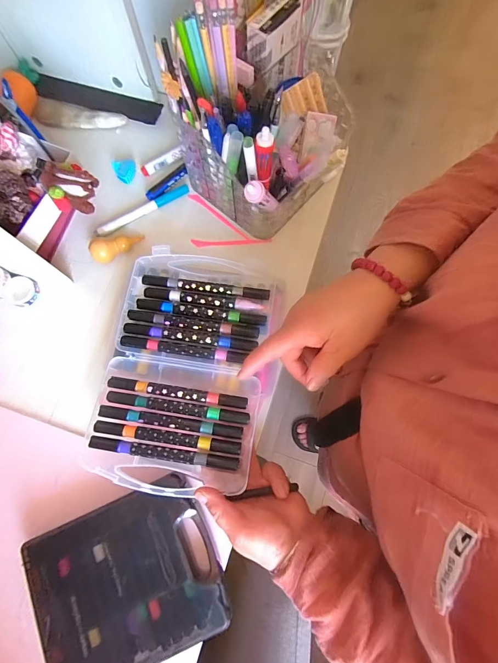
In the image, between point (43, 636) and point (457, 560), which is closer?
point (457, 560)

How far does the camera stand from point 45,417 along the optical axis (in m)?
0.38

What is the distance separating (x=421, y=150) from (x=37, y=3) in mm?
1525

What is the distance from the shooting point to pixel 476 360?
0.655ft

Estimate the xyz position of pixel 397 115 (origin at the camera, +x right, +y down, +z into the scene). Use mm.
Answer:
(674, -980, 1489)

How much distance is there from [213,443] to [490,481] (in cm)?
22.6

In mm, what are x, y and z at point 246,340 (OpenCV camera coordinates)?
(-3, 10, 358)

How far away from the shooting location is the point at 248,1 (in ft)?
1.07

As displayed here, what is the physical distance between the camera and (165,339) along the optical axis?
35.9cm

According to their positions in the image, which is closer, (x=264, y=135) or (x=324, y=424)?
(x=264, y=135)

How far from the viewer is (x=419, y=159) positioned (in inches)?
56.97

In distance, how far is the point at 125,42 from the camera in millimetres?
412

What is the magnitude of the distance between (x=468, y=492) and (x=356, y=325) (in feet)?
0.42

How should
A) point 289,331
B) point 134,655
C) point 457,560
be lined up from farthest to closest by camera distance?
point 134,655, point 289,331, point 457,560

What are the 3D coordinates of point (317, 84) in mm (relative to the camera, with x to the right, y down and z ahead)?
(82, -297, 394)

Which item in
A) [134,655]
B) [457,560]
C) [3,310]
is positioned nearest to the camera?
[457,560]

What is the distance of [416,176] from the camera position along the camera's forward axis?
4.662 ft

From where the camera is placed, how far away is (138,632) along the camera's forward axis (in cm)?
30.1

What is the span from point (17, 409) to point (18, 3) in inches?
19.67

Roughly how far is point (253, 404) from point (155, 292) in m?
0.17

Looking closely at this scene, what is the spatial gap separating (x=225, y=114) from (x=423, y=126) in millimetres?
1588

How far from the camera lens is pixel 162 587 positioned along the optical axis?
309 mm

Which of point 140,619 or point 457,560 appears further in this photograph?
point 140,619
